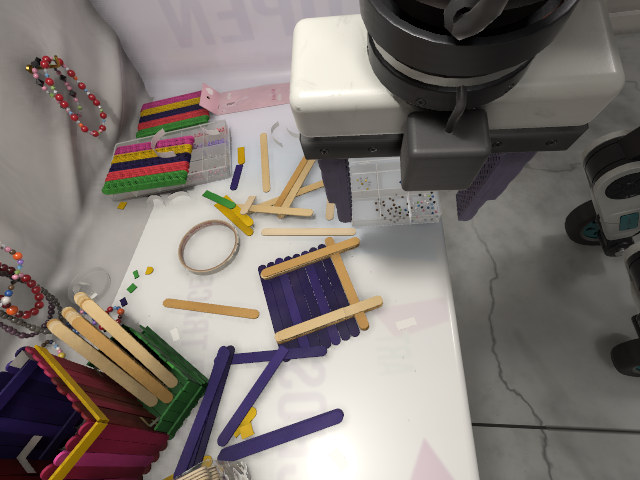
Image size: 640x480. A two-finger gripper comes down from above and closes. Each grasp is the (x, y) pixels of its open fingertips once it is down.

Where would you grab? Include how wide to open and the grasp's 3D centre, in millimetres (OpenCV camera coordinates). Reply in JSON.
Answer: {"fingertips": [[198, 222], [224, 274]], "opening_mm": 90, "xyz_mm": [-131, 8, 436]}

